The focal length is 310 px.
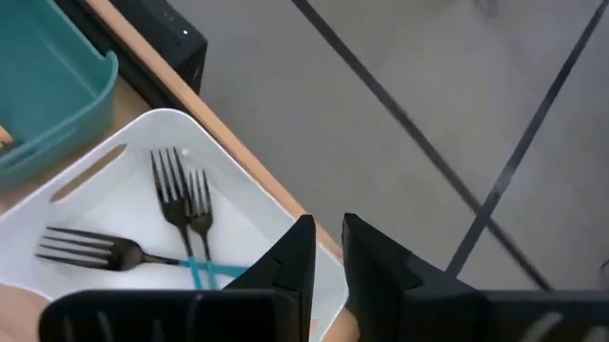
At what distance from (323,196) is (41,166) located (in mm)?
1055

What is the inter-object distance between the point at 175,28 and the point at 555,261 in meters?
2.184

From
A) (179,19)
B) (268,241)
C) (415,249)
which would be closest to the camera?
(268,241)

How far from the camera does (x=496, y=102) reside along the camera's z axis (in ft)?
6.055

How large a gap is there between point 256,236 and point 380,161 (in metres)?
1.174

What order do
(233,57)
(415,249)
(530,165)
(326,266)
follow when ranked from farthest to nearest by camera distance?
(530,165), (415,249), (233,57), (326,266)

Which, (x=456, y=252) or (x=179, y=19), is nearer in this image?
(x=179, y=19)

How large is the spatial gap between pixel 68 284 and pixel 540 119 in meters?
2.527

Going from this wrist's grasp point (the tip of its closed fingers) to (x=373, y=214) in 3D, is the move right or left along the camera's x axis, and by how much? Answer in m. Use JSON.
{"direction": "right", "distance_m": 0.293}

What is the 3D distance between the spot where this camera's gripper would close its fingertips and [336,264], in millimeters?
135

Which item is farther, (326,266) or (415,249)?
(415,249)

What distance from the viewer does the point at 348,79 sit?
1429 millimetres

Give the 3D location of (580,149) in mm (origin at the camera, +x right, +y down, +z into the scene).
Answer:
(1930, -159, 2109)

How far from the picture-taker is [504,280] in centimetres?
153.8

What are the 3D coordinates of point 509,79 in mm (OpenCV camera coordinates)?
(1333, -600, 1959)

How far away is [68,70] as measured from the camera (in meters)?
0.261

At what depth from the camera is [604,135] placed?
89.19 inches

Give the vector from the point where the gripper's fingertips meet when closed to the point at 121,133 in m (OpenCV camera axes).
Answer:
(-0.128, -0.044, 0.089)

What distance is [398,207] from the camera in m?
1.370

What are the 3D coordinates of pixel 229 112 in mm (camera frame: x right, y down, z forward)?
(-275, -229, 1172)

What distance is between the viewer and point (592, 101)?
2.310m

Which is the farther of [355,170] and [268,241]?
[355,170]

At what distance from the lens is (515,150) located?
182.1cm

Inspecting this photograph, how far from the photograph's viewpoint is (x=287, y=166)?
47.75 inches

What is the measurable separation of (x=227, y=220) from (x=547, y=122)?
2.463 m

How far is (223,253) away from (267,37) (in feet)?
4.017

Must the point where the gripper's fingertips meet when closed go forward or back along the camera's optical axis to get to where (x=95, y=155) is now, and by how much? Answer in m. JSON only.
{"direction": "forward", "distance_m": 0.083}
